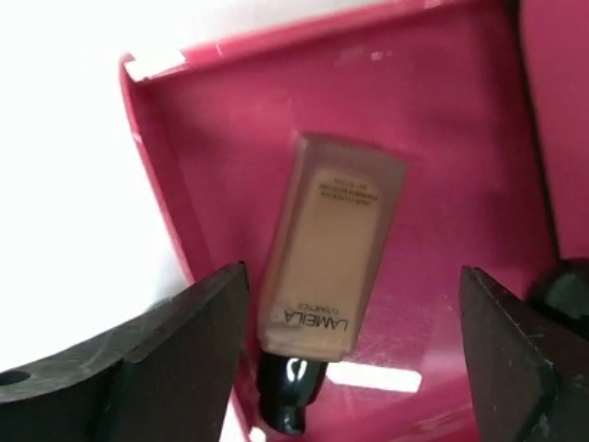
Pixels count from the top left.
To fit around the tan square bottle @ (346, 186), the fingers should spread 3.3 centimeters.
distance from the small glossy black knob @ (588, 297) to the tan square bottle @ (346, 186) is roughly 7.5 centimeters
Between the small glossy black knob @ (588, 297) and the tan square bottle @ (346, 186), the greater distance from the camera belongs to the tan square bottle.
